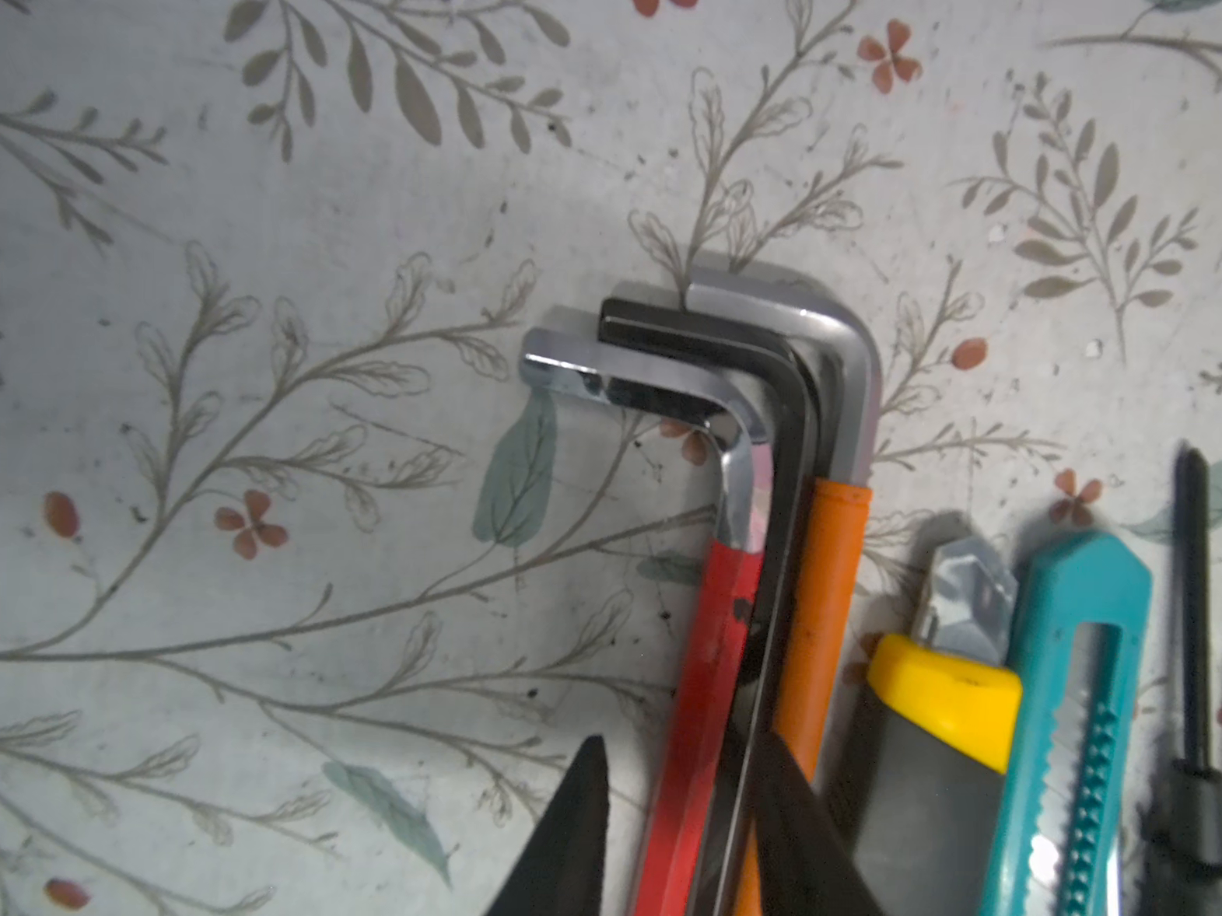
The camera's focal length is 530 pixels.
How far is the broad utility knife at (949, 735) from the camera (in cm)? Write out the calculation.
True size ≈ 3.1 cm
Edges: (854, 715), (1010, 748)
Size in pixels = √((1010 - 854)² + (748 - 715)²) = 159 px
Depth = focal length × true size / size in pixels = 530 × 3.1 / 159 = 10.3 cm
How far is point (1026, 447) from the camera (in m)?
0.112
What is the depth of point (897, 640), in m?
0.109
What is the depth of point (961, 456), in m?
0.111
